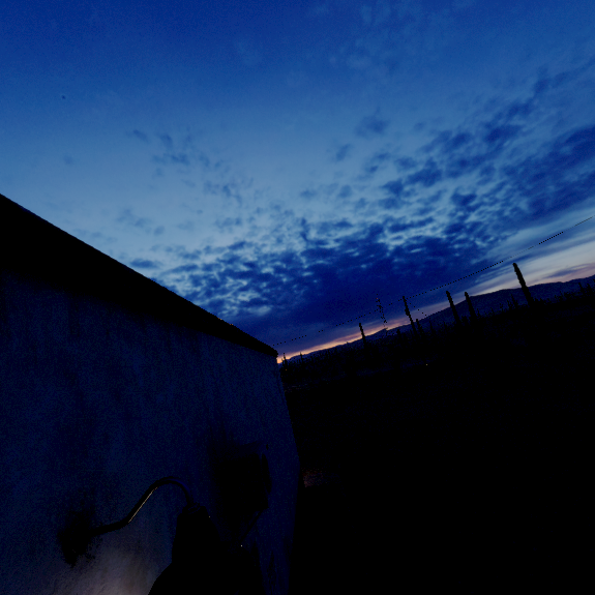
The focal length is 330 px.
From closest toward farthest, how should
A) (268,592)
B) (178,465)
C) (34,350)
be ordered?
(34,350) → (178,465) → (268,592)

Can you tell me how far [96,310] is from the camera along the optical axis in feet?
6.79

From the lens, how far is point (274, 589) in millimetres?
4676

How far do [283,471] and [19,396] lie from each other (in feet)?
24.8

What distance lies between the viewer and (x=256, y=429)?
601cm

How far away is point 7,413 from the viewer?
52.9 inches

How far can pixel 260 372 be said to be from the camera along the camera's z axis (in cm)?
813

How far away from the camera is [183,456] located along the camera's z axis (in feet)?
9.23

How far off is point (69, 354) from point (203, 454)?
6.38 feet

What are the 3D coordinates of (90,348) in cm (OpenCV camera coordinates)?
(-118, 28, 193)

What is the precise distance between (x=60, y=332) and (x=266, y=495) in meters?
2.80

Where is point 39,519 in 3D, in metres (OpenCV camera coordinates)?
(-1.02, 0.88, 1.38)

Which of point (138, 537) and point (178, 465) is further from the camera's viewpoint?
point (178, 465)

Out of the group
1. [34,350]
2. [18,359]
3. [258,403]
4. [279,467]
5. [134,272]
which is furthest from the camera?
[279,467]

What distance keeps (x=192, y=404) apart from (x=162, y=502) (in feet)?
3.37

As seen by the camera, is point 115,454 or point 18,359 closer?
point 18,359

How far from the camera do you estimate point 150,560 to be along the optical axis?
2.05m

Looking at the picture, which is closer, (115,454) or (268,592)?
(115,454)

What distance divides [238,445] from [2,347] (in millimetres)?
3696

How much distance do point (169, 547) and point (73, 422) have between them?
1225 millimetres

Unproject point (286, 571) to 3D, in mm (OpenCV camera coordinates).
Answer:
(-199, 4554, 5709)

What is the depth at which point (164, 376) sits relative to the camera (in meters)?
2.79

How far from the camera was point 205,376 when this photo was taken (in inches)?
152
